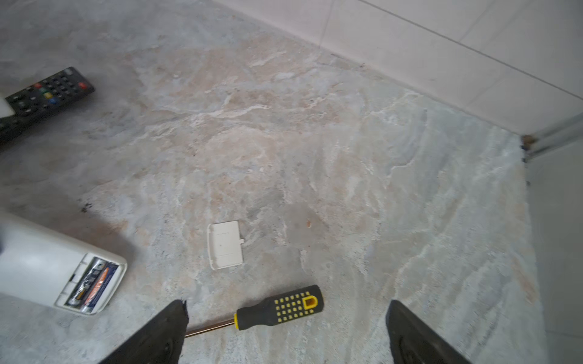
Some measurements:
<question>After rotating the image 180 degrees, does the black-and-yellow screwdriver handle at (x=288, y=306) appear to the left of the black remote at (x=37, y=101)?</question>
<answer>yes</answer>
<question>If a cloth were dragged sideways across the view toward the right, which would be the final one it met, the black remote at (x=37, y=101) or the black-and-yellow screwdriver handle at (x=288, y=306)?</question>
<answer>the black-and-yellow screwdriver handle</answer>
